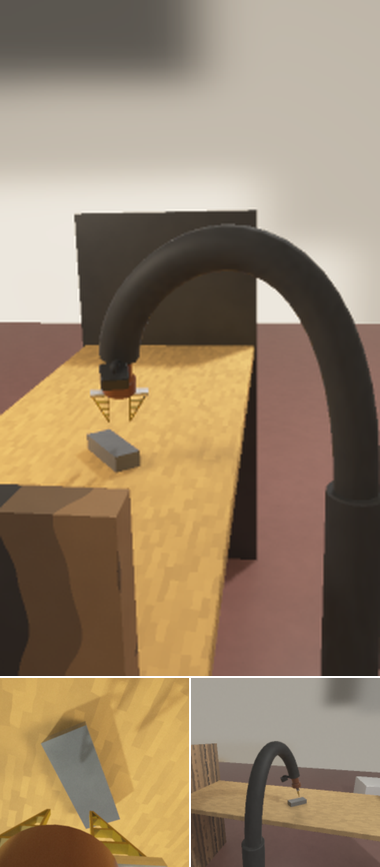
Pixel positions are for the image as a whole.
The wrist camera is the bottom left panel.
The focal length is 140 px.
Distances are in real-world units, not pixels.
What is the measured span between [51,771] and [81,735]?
0.229 feet

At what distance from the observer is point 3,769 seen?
0.170 m

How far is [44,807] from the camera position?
0.659 feet

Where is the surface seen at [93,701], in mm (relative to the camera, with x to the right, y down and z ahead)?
(-2, -71, 147)

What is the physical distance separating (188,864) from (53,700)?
0.357 m

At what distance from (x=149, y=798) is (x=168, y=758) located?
0.200ft

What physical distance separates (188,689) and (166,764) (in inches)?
3.12

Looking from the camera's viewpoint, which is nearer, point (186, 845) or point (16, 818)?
point (16, 818)

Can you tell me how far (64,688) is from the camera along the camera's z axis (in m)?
0.139

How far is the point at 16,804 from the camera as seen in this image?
19.5 centimetres

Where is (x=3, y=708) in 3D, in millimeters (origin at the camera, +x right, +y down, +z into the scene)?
(-94, -66, 141)

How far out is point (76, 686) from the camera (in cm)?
13.9

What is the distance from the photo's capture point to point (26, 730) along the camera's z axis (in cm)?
15.3

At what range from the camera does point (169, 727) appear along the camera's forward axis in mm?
166

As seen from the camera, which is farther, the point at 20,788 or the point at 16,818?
the point at 16,818

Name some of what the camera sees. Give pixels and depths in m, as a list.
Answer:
- block (81, 772): 0.150 m

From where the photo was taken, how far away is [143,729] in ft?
0.538

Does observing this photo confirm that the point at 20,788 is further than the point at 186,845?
No
